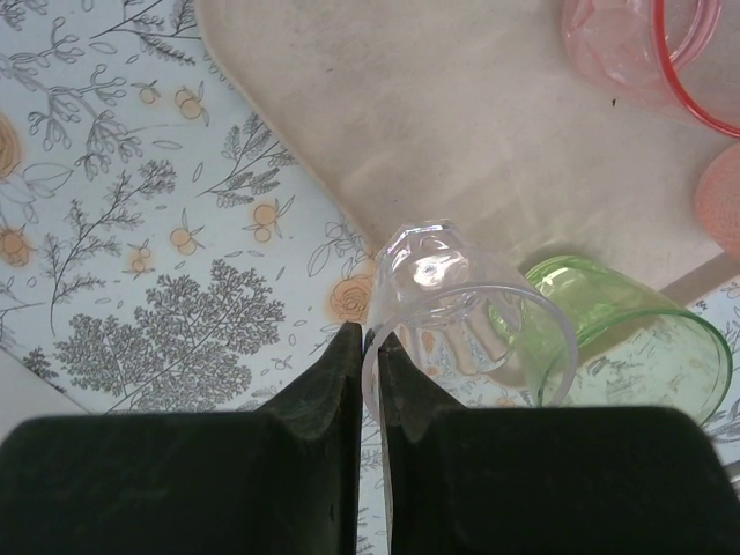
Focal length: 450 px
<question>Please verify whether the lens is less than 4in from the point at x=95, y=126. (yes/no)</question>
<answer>no</answer>
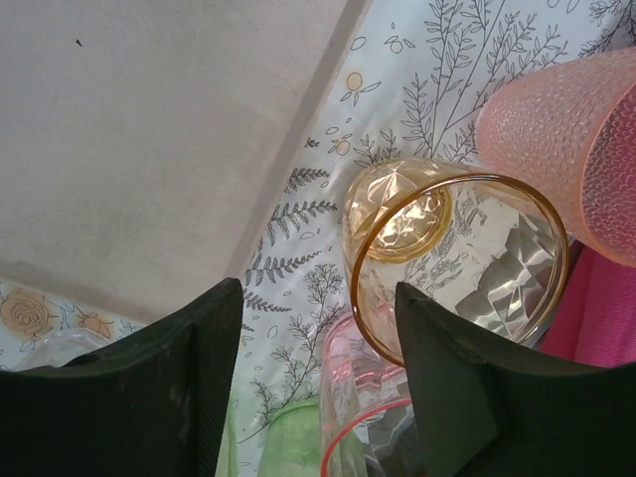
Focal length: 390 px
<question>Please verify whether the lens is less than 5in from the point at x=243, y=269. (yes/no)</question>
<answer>no</answer>
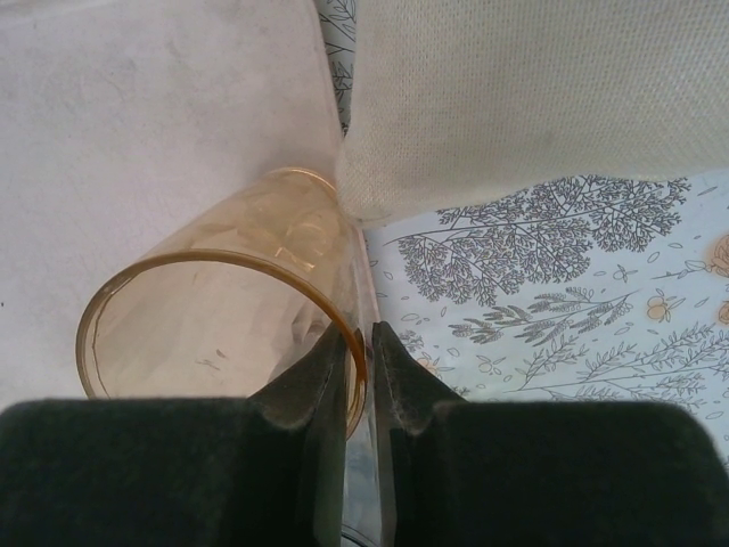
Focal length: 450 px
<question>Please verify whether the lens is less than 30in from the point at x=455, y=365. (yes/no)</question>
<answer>yes</answer>
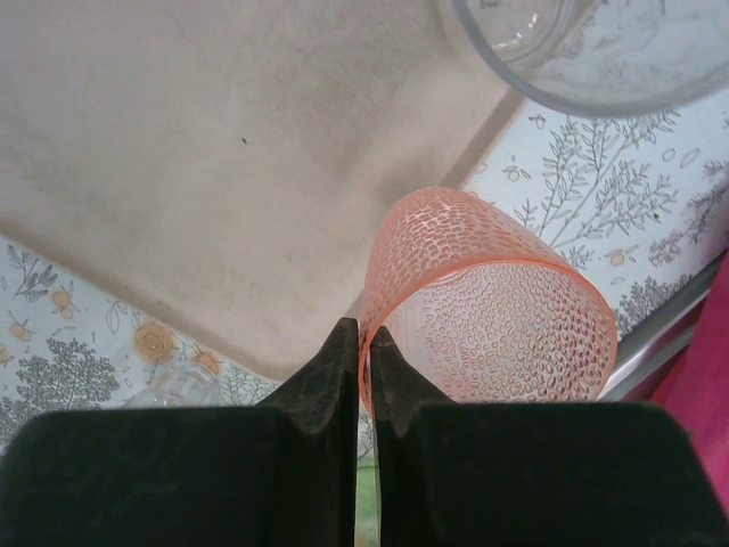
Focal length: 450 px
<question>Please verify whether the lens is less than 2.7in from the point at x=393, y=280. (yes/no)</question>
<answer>no</answer>
